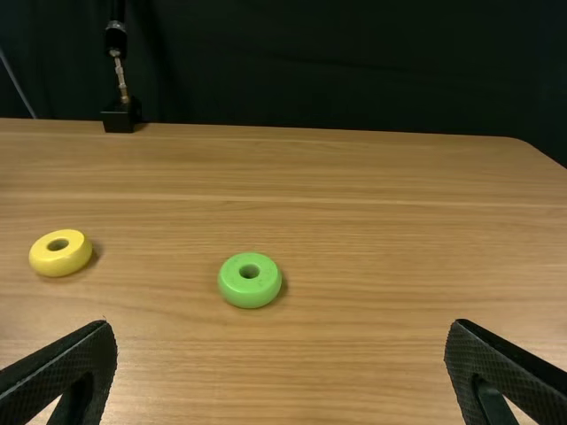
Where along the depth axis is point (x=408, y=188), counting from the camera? Roughly 17.7 in from the viewpoint.
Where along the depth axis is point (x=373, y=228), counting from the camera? Roughly 14.8 in from the viewpoint.
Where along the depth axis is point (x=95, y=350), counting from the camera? Roughly 3.4 in from the viewpoint.
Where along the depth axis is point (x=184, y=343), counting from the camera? Roughly 10.0 in from the viewpoint.
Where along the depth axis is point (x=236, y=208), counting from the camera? Roughly 15.6 in from the viewpoint.
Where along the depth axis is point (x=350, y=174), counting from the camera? Roughly 18.6 in from the viewpoint.
